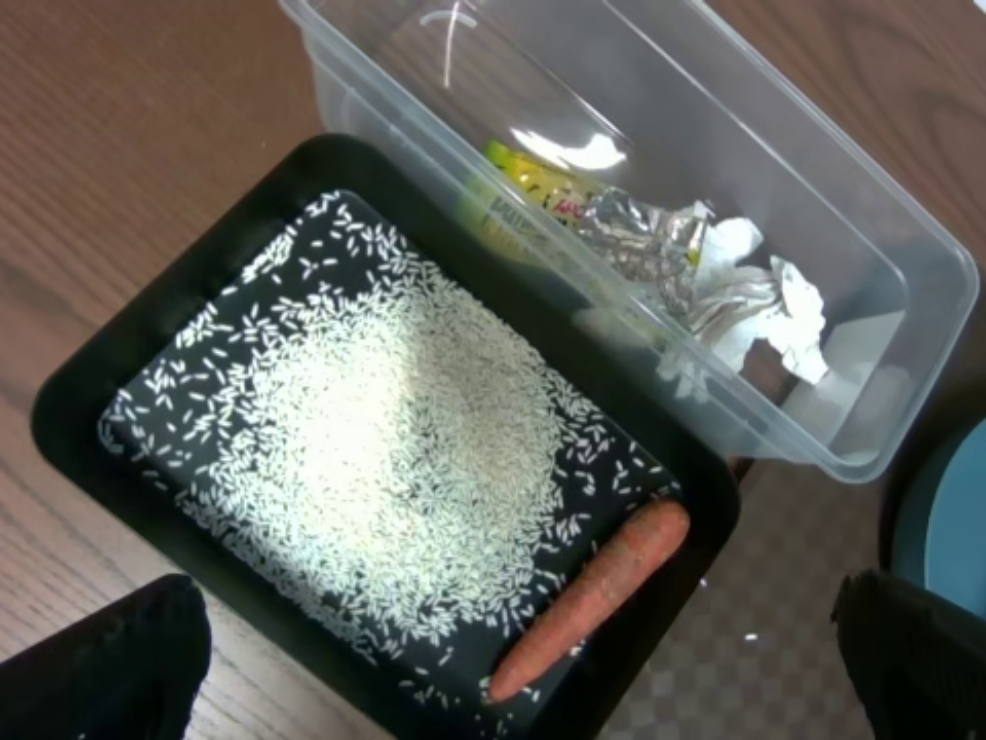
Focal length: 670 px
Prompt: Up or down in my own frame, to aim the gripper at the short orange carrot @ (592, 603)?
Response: down

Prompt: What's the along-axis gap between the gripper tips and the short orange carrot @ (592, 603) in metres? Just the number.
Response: 0.164

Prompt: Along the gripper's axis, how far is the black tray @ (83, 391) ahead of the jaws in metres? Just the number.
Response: 0.177

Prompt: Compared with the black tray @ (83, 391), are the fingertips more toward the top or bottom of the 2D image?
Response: Bottom.

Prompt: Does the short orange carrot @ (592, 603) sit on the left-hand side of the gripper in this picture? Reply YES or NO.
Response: NO.

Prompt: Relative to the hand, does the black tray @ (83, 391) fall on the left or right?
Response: left

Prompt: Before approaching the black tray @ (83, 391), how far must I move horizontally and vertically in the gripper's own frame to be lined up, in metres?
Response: 0.184 to the left, 0.059 down

